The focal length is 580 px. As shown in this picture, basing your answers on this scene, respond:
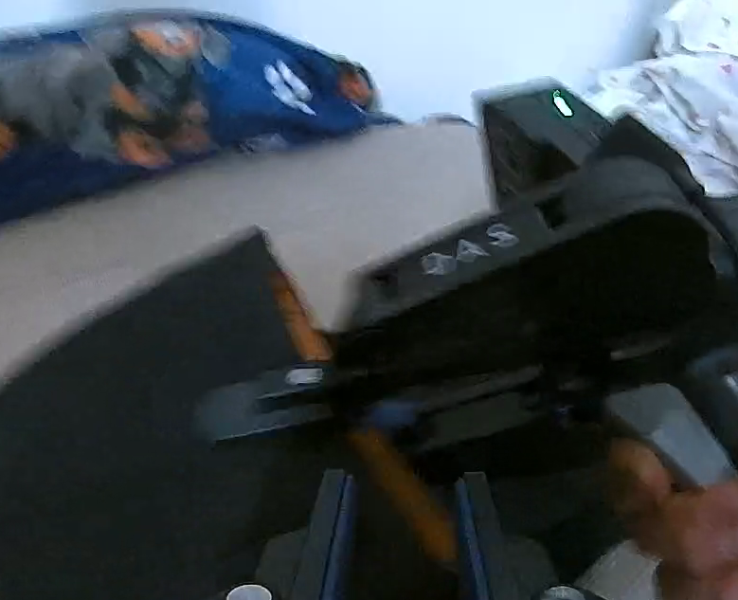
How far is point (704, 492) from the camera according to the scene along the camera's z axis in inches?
4.60

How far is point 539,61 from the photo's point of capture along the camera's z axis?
100.6 cm

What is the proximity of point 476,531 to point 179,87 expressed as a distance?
20.99 inches

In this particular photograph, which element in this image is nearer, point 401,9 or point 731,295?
point 731,295

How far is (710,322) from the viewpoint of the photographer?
0.127 m

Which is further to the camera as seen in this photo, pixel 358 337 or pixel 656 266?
pixel 358 337

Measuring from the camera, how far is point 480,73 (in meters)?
0.946

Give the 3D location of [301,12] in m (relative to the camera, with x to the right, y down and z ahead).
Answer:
(-0.094, -0.386, 0.715)

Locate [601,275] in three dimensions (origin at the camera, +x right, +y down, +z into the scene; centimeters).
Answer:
(5.2, -0.6, 12.3)

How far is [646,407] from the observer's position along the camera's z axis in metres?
0.136

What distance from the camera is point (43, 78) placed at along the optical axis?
0.449m

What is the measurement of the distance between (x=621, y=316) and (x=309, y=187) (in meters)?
0.459

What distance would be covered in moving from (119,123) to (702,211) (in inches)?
19.77

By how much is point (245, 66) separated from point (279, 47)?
0.334ft

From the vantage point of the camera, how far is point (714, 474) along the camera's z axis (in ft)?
0.393

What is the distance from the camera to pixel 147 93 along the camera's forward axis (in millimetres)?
500

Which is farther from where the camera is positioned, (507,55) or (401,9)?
(507,55)
